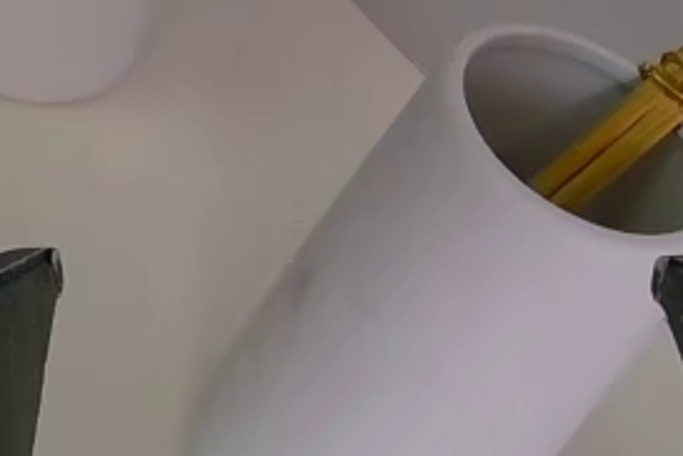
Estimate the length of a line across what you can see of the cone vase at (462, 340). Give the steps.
Actual size ≈ 6.7 cm
Endpoints: (315, 230), (577, 427)
Size in pixels = √((577 - 315)² + (427 - 230)²) = 328 px
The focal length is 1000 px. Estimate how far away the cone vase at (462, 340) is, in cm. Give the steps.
Depth = focal length × actual size / size in pixels = 1000 × 6.7 / 328 = 20.4 cm
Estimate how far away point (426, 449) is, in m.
0.202
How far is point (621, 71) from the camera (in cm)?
19.6
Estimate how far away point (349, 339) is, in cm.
19.7
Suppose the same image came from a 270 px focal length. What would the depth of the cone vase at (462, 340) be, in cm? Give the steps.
Depth = focal length × actual size / size in pixels = 270 × 6.7 / 328 = 5.5 cm
